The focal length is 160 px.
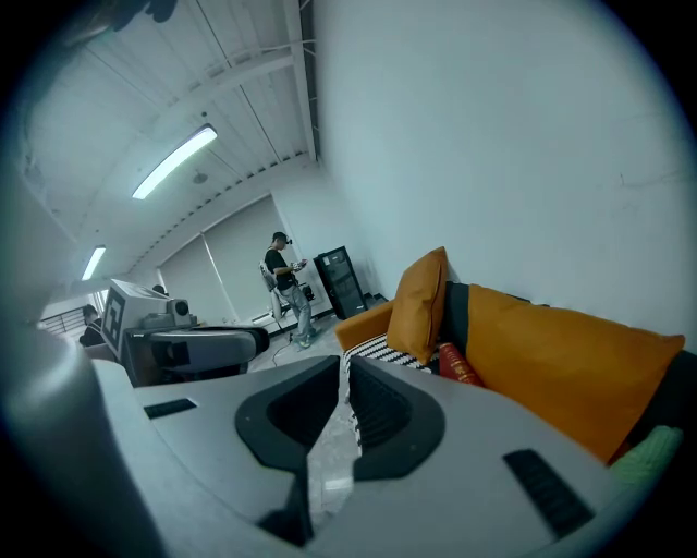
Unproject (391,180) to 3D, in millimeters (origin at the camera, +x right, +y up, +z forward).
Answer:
(270, 614, 934)

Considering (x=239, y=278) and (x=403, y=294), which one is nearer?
(x=403, y=294)

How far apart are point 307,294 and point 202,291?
245.4 centimetres

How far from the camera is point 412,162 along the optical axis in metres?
0.67

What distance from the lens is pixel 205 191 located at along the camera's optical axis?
7.146 ft

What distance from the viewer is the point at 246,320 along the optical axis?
301.2cm

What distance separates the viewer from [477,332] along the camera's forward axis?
1.263ft

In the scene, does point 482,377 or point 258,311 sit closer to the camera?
point 482,377

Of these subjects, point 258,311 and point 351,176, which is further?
point 258,311

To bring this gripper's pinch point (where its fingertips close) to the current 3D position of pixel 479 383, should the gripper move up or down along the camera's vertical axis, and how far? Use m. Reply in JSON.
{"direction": "down", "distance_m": 0.237}

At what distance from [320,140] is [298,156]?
76.1 centimetres

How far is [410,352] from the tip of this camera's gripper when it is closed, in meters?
0.68

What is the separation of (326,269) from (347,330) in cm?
127.2

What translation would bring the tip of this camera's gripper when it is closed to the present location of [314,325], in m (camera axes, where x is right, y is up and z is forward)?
(-0.602, -0.789, 2.723)

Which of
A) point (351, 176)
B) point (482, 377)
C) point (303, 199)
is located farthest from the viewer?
point (303, 199)

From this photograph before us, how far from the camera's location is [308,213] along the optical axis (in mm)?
2766

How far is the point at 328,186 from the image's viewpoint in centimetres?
271.0

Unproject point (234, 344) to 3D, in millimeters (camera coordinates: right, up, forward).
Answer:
(-81, -48, 99)

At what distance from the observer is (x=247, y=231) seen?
282.6cm

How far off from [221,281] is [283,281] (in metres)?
1.88

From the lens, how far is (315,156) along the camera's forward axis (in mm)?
2508

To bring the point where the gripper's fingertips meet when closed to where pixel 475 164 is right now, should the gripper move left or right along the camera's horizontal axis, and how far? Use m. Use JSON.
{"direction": "right", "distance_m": 0.401}

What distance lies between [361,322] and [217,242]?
339.7cm

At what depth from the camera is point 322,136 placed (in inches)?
73.20

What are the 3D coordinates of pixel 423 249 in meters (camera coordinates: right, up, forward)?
(0.446, 0.172, 0.931)

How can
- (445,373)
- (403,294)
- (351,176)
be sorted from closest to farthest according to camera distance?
(445,373)
(403,294)
(351,176)

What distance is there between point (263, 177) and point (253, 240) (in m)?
1.21
